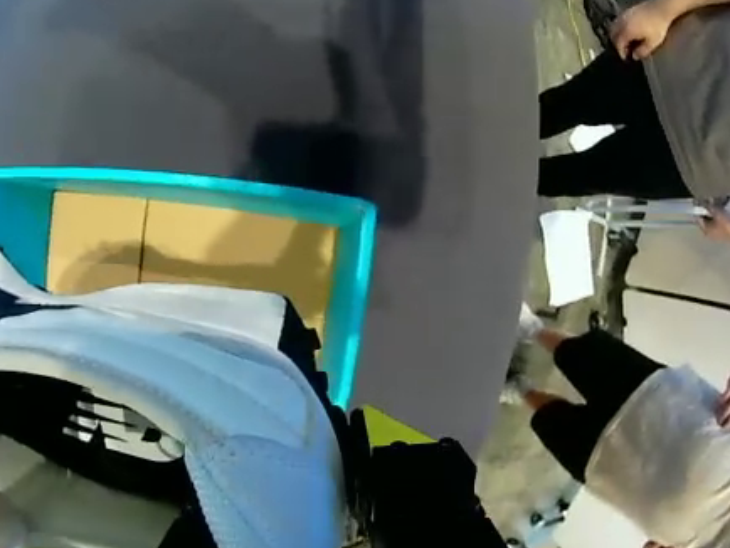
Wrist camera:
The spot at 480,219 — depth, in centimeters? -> The spot at 480,219 sits about 39.8 centimeters away.
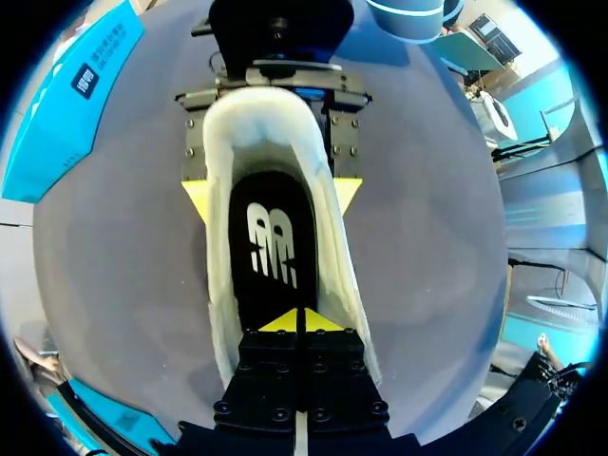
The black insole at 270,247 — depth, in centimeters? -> The black insole at 270,247 sits about 13.2 centimeters away.
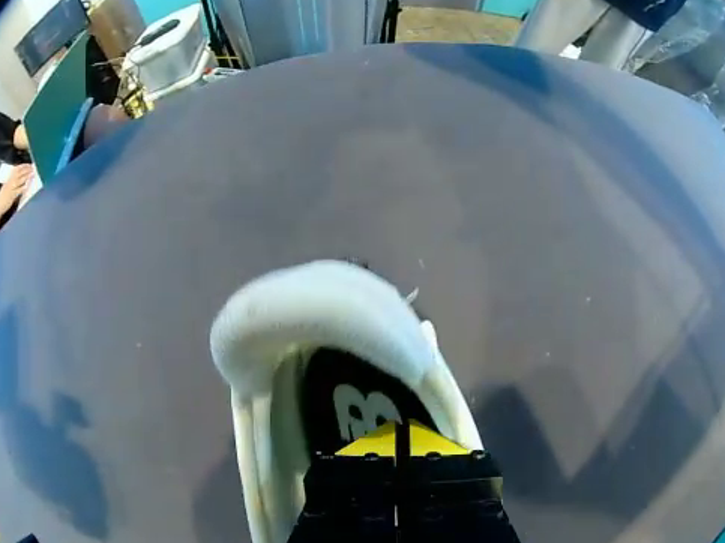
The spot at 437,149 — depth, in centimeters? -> The spot at 437,149 sits about 21.2 centimeters away.
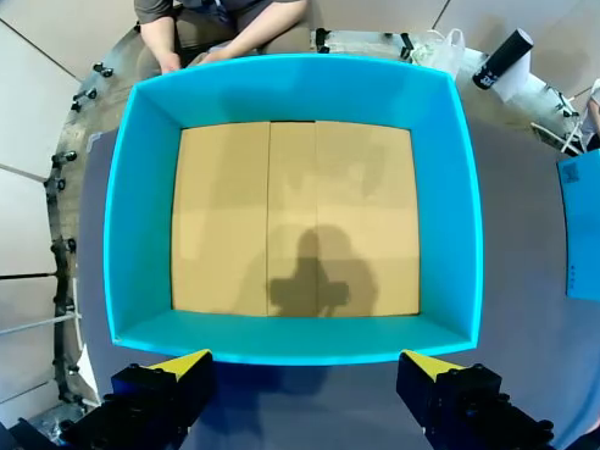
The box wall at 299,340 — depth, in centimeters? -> The box wall at 299,340 sits about 23.6 centimeters away.
